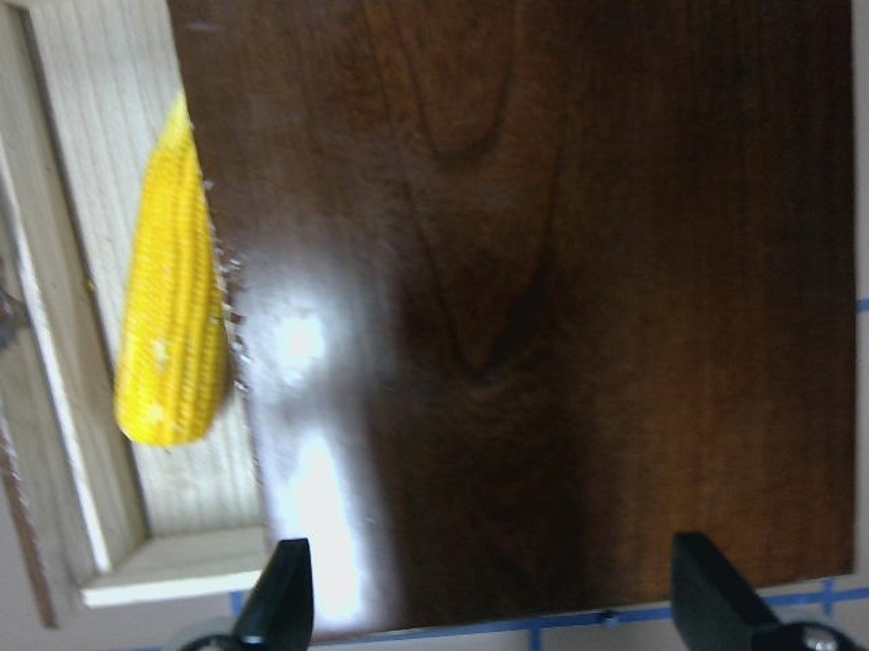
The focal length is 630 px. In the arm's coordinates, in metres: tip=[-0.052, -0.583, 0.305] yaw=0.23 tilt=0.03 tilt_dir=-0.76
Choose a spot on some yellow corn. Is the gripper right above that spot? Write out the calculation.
Yellow corn: at (174, 299)
Going straight down, the gripper lands at: (465, 428)
Offset right in the image: about -0.138 m
Offset up in the image: about 0.055 m
Image right, in the arm's axes = (cos(yaw), sin(yaw)) = (cos(0.23), sin(0.23)) = (0.974, 0.228)
Image up, in the arm's axes = (-sin(yaw), cos(yaw)) = (-0.228, 0.974)
Move = offset right * image right + offset up * image up = -0.138 * (0.974, 0.228) + 0.055 * (-0.228, 0.974) = (-0.147, 0.022) m
Goal = tip + move = (-0.052, -0.583) + (-0.147, 0.022) = (-0.199, -0.561) m
Length of the move = sqrt((-0.147)^2 + 0.022^2) = 0.149 m
Lined up (within 0.02 m)? 0.149 >= 0.02, so no
